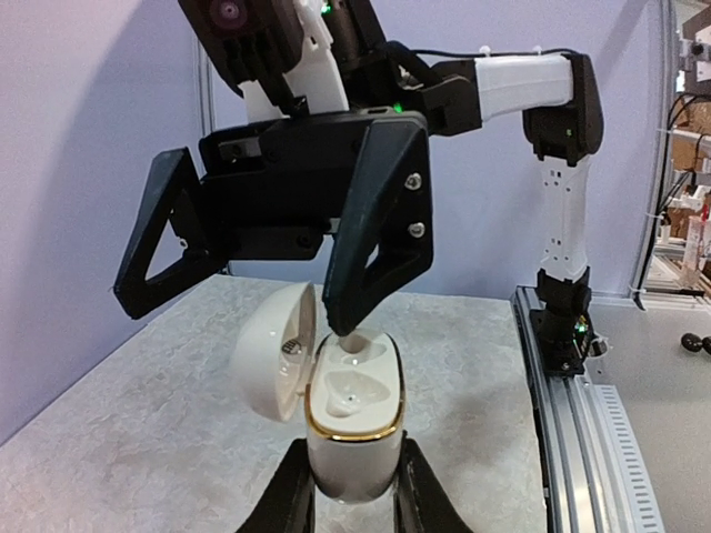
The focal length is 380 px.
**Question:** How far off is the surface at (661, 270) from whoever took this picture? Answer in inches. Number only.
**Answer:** 32.5

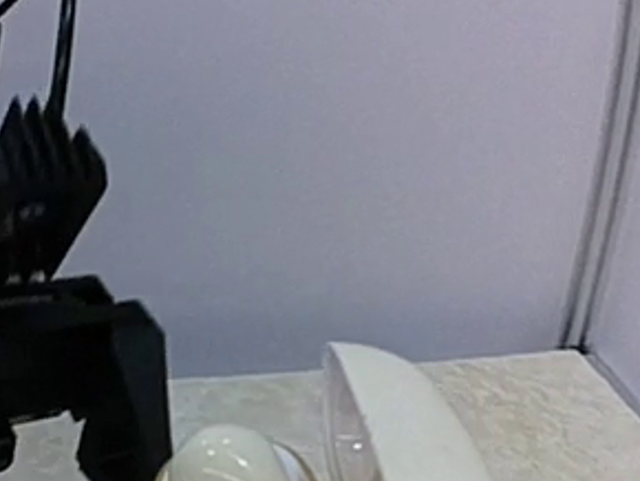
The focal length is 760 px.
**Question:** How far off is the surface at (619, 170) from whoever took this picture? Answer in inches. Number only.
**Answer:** 29.5

